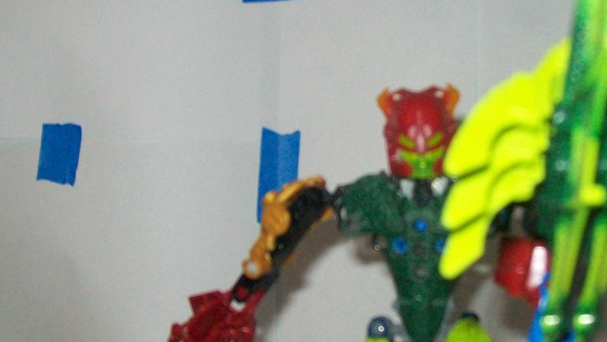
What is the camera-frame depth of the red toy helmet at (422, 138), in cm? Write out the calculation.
Edges: (431, 86), (431, 180)
True size across the view ~ 3.8 cm
Size in pixels = 180 - 86 = 94 px
Focal length ~ 1070 px
Distance from the camera = focal length * true size / size in pixels = 1070 * 3.8 / 94 = 43.3 cm
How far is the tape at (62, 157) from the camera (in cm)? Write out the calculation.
Edges: (64, 123), (58, 183)
True size across the view ~ 3.8 cm
Size in pixels = sqrt((64 - 58)**2 + (183 - 123)**2) = 60 px
Distance from the camera = focal length * true size / size in pixels = 1070 * 3.8 / 60 = 67.8 cm
